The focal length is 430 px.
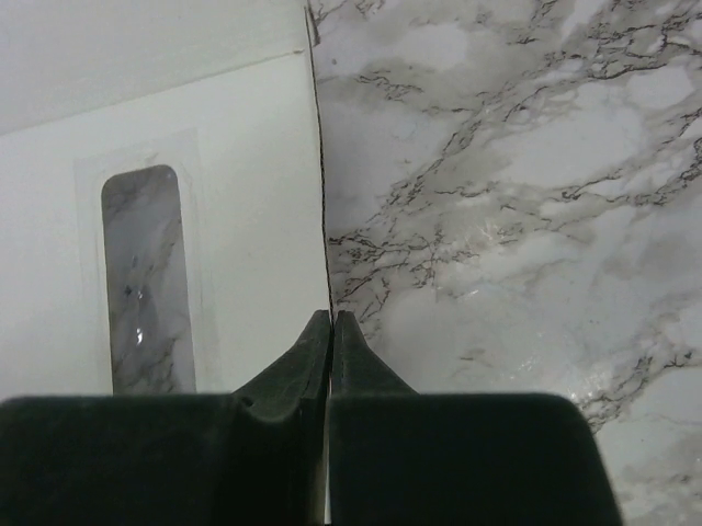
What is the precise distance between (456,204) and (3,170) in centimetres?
31.2

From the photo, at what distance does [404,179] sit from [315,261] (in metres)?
0.071

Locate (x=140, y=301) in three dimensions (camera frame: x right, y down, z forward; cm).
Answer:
(-13.9, 2.4, 28.0)

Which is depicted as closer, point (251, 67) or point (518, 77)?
point (518, 77)

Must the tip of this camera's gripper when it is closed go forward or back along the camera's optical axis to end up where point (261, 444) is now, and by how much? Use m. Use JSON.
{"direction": "back", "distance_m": 0.104}

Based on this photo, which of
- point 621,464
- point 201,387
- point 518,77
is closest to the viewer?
point 621,464

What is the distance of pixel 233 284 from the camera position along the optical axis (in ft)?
0.872

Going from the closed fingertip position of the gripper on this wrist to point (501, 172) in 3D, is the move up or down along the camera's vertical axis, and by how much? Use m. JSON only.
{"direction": "up", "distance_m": 0.072}

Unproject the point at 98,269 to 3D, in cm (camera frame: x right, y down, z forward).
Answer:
(-17.2, 0.2, 28.8)

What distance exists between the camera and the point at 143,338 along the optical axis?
10.92 inches

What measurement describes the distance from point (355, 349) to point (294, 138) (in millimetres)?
189

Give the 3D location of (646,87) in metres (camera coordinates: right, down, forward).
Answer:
(0.159, -0.097, 0.232)

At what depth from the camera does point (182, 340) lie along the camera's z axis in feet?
0.892

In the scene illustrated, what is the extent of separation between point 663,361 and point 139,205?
0.322 meters

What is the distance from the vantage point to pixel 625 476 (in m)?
0.218

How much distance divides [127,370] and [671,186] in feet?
1.109

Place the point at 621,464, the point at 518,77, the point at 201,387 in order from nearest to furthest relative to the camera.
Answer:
the point at 621,464 → the point at 518,77 → the point at 201,387

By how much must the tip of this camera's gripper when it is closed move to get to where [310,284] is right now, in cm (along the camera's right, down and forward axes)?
(-1.9, -0.8, 10.6)

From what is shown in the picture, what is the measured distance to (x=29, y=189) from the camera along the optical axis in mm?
298

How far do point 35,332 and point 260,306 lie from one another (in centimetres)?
16.7

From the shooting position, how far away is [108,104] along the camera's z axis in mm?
286

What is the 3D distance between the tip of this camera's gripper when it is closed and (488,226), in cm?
13.0

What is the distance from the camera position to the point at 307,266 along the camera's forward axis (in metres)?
0.256

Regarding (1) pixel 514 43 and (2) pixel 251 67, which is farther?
(2) pixel 251 67

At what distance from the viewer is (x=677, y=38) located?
23.1cm

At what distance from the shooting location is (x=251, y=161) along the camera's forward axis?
10.53 inches
